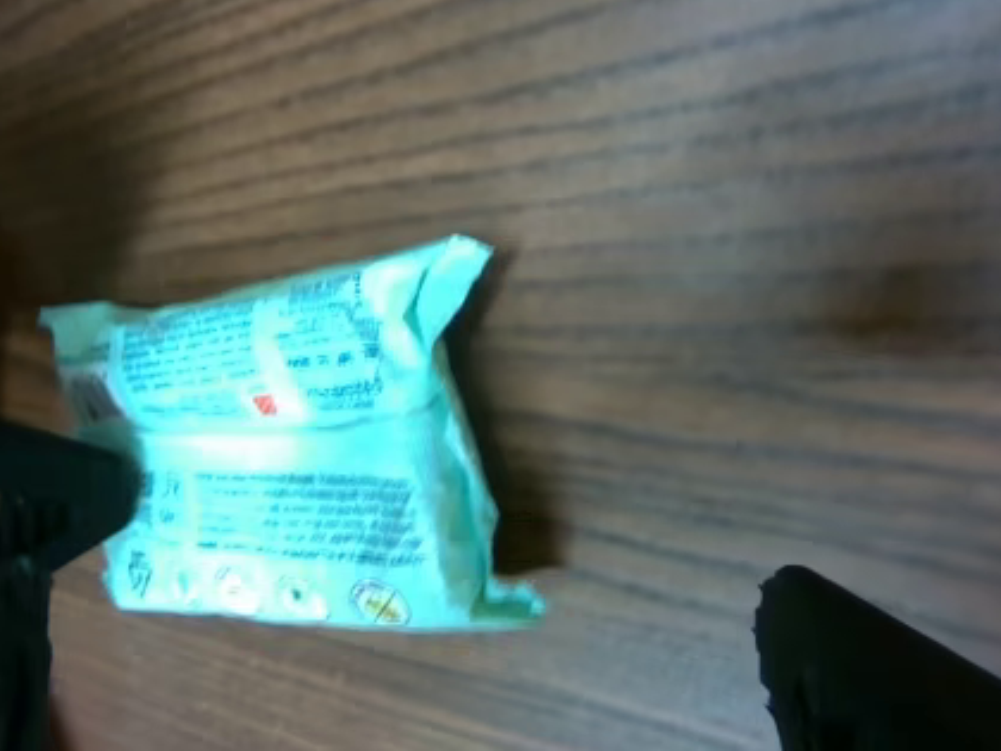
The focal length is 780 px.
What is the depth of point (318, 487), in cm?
15.4
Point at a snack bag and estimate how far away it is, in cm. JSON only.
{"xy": [270, 389], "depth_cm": 15.3}
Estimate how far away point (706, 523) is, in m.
0.144
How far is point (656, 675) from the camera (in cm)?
15.3
